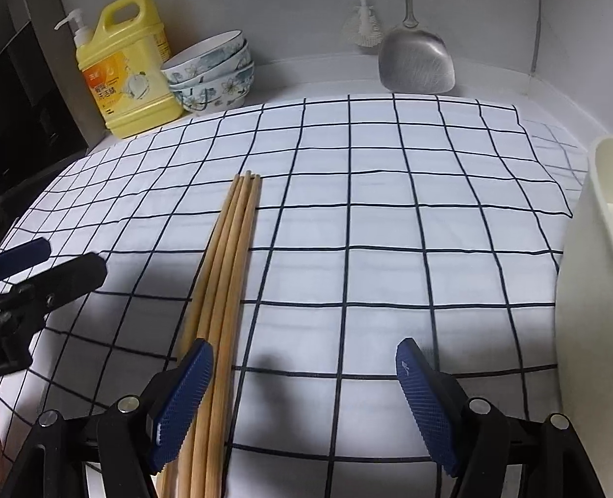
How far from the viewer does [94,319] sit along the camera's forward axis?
169 millimetres

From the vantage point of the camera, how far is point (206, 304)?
16.1 cm

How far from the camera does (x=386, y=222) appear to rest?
7.44 inches

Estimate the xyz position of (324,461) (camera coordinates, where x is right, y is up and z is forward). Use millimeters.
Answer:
(8, -89, 104)

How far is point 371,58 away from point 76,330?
46.3 centimetres

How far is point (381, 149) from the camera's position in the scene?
245 mm

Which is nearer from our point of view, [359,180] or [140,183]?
[359,180]

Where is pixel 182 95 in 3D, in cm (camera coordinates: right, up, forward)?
(-15.2, 19.3, 31.7)

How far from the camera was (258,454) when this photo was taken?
10.9 centimetres

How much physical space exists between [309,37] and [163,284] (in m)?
0.381

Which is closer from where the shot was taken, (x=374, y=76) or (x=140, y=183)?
(x=140, y=183)

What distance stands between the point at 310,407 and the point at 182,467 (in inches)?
2.72

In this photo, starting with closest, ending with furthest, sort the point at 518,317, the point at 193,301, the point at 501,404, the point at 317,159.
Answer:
the point at 501,404 < the point at 518,317 < the point at 193,301 < the point at 317,159

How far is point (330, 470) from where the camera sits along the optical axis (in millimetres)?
100

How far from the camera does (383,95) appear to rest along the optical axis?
0.282 metres

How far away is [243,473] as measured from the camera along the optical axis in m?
0.103

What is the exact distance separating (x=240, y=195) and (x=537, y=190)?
0.241 meters

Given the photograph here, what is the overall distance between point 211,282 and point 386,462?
0.134m

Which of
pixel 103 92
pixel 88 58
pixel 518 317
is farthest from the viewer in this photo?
pixel 103 92

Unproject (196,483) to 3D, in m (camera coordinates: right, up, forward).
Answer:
(-0.050, -0.103, 0.098)

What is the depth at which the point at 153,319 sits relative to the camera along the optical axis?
0.164 m

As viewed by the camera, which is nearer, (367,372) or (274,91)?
(367,372)

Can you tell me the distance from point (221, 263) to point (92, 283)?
8.1cm
